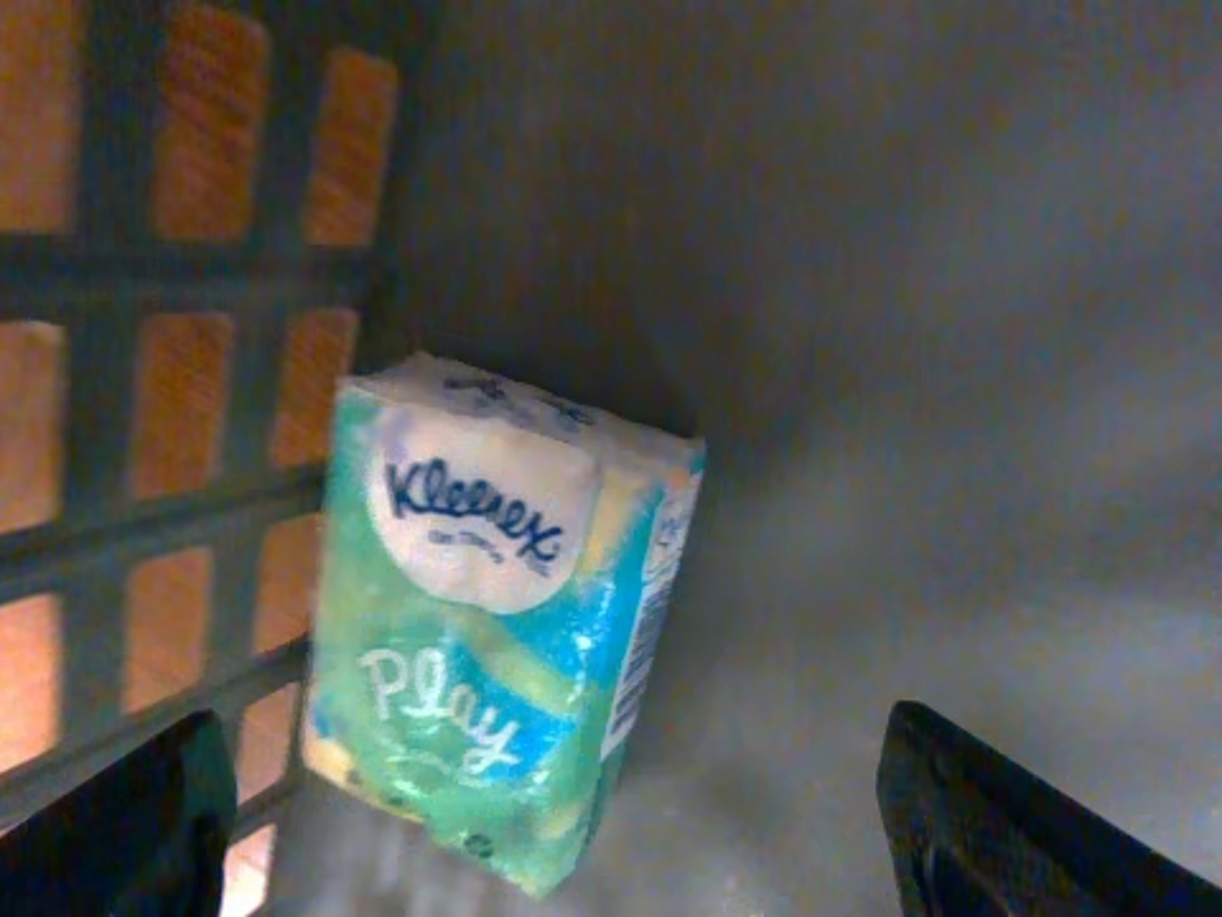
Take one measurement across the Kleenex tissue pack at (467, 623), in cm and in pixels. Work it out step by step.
Physical size ≈ 7.4 cm
Edge pixels: (412, 817), (534, 391)
Size in pixels = sqrt((534 - 412)^2 + (817 - 391)^2) = 443 px
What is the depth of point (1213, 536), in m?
0.101
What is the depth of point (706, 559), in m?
0.133
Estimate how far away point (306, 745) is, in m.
0.146
